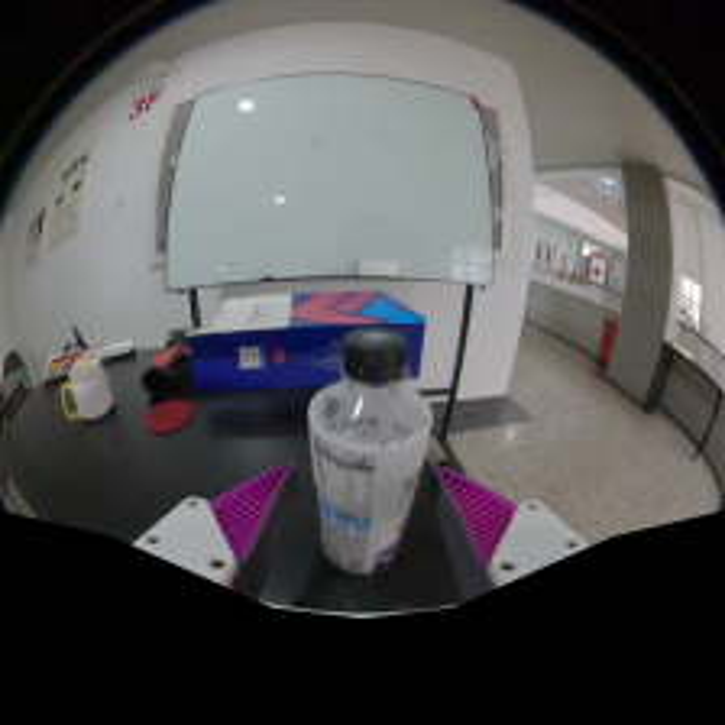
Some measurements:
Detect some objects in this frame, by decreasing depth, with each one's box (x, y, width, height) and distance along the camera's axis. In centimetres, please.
- glass whiteboard: [165, 74, 327, 214]; 78.4 cm
- blue cardboard box: [188, 291, 236, 101]; 44.4 cm
- red round coaster: [146, 398, 48, 36]; 35.9 cm
- clear plastic bottle: [307, 327, 127, 246]; 12.9 cm

